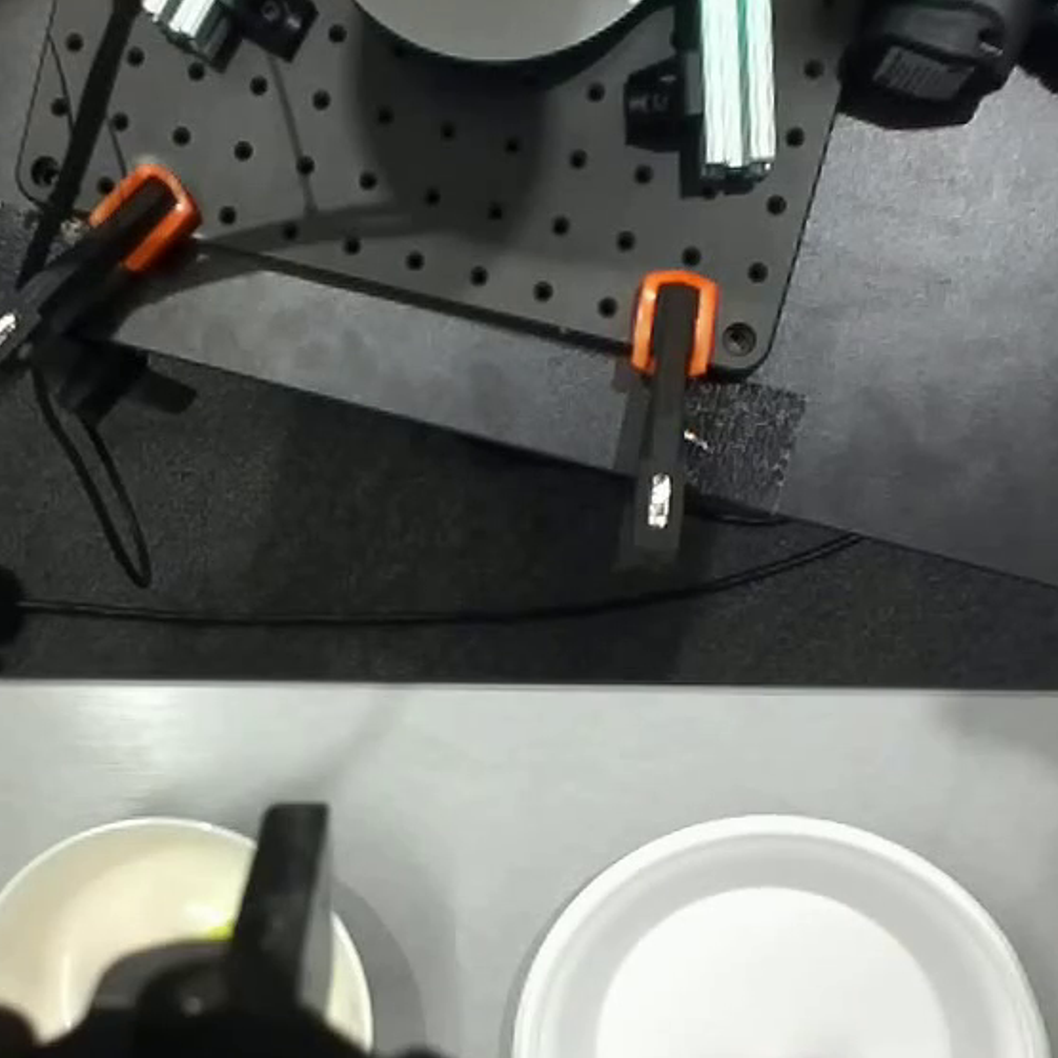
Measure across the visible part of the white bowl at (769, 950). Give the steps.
Real size ≈ 21.6 cm
Edges: (518, 1004), (1026, 980)
Apparent size = √((1026 - 518)² + (1004 - 980)²) = 509 px
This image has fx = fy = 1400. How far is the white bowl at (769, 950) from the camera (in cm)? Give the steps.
Distance from the camera = focal length × real size / apparent size = 1400 × 21.6 / 509 = 59.4 cm
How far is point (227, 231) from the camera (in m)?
0.653
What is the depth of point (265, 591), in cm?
149.8
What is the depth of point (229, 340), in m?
0.668
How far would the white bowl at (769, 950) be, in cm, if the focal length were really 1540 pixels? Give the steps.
Distance from the camera = focal length × real size / apparent size = 1540 × 21.6 / 509 = 65.4 cm
